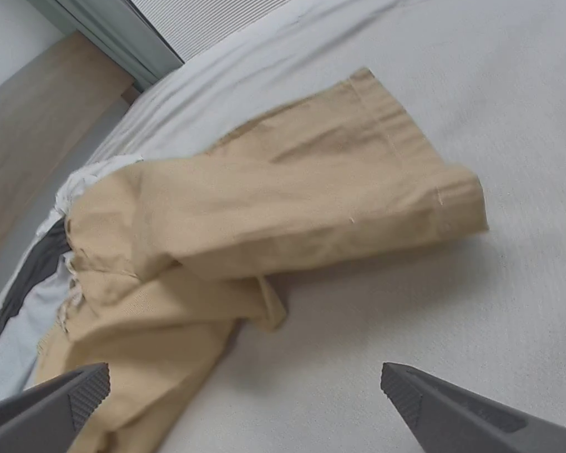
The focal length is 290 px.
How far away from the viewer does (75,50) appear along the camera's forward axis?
3.169 feet

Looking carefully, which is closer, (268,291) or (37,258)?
(268,291)

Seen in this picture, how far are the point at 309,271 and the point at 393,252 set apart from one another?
5.0cm

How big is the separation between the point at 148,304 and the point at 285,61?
0.408 m

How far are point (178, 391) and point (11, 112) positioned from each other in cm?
120.7

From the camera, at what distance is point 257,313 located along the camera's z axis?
0.161 metres

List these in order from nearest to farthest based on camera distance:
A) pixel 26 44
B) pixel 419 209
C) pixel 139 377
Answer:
1. pixel 419 209
2. pixel 139 377
3. pixel 26 44

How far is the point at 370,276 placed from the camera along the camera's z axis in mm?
150

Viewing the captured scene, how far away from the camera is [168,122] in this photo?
576 mm

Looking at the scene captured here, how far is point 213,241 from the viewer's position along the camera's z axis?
12.3cm

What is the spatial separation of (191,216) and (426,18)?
1.156 ft

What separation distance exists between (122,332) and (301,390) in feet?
0.341

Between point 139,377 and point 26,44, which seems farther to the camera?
point 26,44

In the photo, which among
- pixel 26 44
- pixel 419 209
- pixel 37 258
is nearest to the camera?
pixel 419 209

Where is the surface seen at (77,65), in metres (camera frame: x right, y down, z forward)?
(-0.892, -0.725, 0.973)

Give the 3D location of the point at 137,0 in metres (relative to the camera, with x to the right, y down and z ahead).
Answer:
(-0.622, -1.020, 0.978)

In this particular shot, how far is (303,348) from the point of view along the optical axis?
14.5cm

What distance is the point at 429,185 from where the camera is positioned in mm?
112

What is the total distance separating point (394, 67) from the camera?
0.253 m

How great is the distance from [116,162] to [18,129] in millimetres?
696

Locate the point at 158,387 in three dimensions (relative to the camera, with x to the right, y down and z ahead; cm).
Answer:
(-6.9, 9.4, 14.3)

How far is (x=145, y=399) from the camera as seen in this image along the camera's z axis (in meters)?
0.137

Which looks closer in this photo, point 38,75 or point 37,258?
point 37,258
